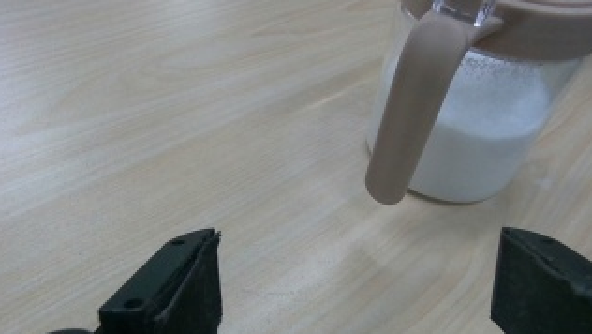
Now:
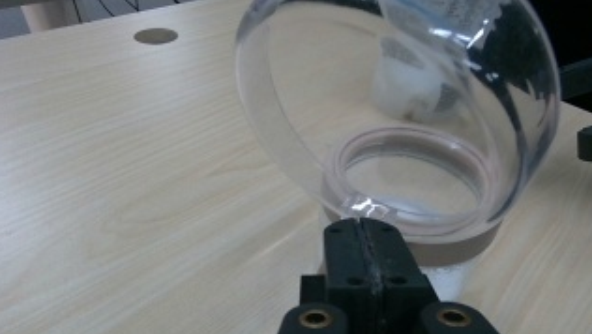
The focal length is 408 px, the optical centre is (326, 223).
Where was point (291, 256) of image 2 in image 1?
[343, 111]
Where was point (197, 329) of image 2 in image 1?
[245, 164]
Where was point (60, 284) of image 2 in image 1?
[99, 114]
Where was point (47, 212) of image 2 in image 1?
[83, 53]
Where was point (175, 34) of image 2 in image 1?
out of view
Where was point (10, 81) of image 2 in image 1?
out of view
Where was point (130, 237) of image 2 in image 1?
[171, 81]
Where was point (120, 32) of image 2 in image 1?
out of view
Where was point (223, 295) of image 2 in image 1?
[272, 138]
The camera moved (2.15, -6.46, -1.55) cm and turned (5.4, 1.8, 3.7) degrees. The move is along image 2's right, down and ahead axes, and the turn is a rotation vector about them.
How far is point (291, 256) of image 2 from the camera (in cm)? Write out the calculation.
Match in image 1: (343, 111)
Lens distortion: small
Corrected for the turn = (343, 111) rotated by (-5.4, -1.8, -3.7) degrees = (324, 151)
Parallax in y = 151 - 256 = -105 px
Pixels from centre = 151 - 223 = -72 px
Depth = (focal length * move down - pixels from centre * move ahead) / parallax = (408 * (-6.46) - (-72) * (-1.55)) / (-105) = (-2635.68 - 111.6) / (-105) = -2747.28 / (-105) = 26.2 cm
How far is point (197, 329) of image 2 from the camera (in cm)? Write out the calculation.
Match in image 1: (245, 164)
Lens distortion: small
Corrected for the turn = (245, 164) rotated by (-5.4, -1.8, -3.7) degrees = (230, 208)
Parallax in y = 208 - 329 = -121 px
Pixels from centre = 208 - 223 = -15 px
Depth = (focal length * move down - pixels from centre * move ahead) / parallax = (408 * (-6.46) - (-15) * (-1.55)) / (-121) = (-2635.68 - 23.25) / (-121) = -2658.93 / (-121) = 22.0 cm
